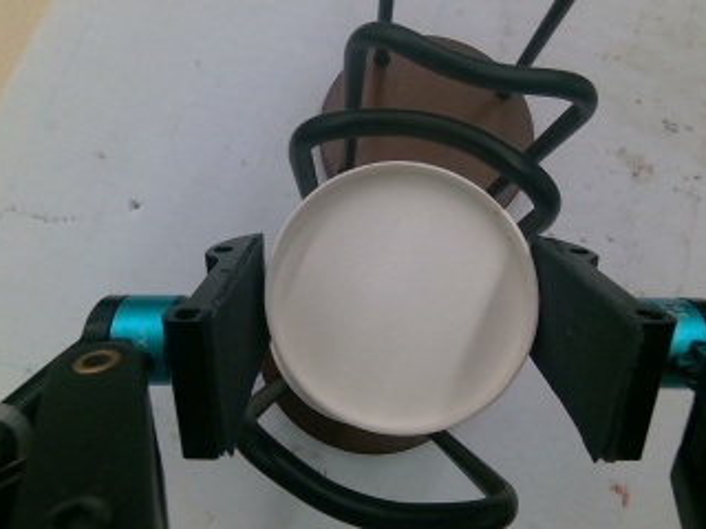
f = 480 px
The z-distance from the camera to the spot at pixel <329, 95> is 24.2 centimetres.
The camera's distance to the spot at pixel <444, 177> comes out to 8.5 centimetres.
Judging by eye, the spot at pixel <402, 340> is 8.4 centimetres from the camera.
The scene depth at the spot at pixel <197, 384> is 7.3 centimetres.
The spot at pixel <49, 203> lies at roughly 23.8 centimetres from the camera.
